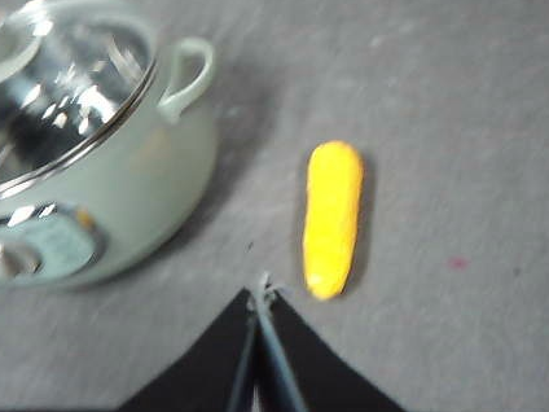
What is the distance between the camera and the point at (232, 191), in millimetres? 510 millimetres
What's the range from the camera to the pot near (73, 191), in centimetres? 39.3 centimetres
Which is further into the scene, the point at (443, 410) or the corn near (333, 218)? The corn near (333, 218)
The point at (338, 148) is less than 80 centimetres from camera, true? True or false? True
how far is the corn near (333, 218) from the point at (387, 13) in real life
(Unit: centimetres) 27.7 centimetres
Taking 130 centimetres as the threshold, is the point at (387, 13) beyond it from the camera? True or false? False
